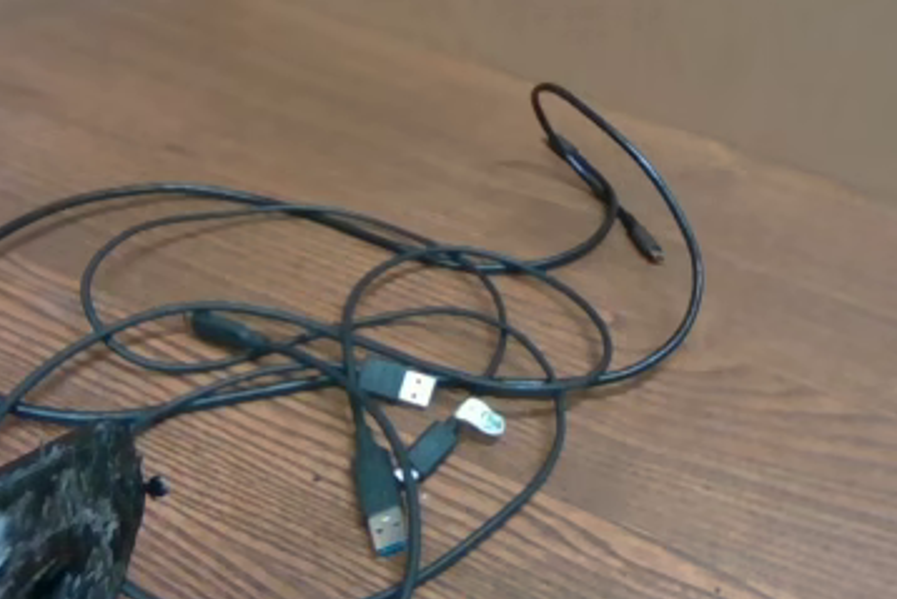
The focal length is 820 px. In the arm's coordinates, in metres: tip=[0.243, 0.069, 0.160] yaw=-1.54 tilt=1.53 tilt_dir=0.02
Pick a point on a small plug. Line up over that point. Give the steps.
Small plug: pixel (387, 379)
Where the gripper would land: below the image
Gap right in the image ≈ -0.032 m
Gap up in the image ≈ 0.184 m
Image right, in the arm's axes = (cos(yaw), sin(yaw)) = (cos(-1.54), sin(-1.54)) = (0.031, -1.000)
Image up, in the arm's axes = (-sin(yaw), cos(yaw)) = (1.000, 0.031)
Move = gap right × image right + gap up × image up = -0.032 × (0.031, -1.000) + 0.184 × (1.000, 0.031) = (0.183, 0.038) m
Target = tip + move = (0.243, 0.069) + (0.183, 0.038) = (0.426, 0.107) m
Length of the move = √(0.183² + 0.038²) = 0.187 m
Already lined up (within 0.02 m)? 0.187 ≥ 0.02, so no
